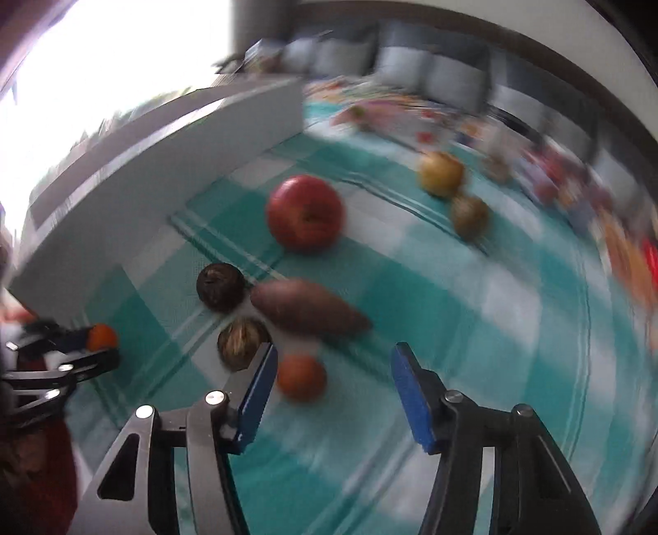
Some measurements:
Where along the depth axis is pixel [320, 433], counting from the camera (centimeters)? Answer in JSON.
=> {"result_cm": 14.1}
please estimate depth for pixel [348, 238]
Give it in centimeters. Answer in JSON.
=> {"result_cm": 23.5}
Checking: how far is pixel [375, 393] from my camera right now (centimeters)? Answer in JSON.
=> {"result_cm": 15.7}
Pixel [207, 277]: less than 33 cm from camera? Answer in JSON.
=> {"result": true}
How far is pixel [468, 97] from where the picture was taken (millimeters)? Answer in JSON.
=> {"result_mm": 775}
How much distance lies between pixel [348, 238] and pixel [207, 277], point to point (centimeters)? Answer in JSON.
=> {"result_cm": 13.0}
